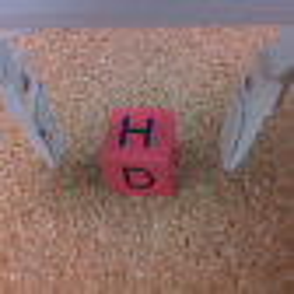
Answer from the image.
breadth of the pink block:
3.5 cm
